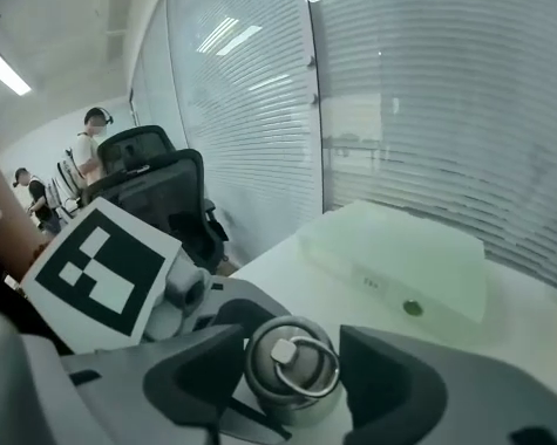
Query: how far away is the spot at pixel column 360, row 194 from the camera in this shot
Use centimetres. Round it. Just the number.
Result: 47
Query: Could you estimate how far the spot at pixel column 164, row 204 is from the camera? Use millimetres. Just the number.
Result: 692
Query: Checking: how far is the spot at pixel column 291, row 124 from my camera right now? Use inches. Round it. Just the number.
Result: 21
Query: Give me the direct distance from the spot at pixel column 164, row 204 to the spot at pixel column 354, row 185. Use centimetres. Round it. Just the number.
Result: 73
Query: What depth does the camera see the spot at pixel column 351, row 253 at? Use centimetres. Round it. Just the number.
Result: 26
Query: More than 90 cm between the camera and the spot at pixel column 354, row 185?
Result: no
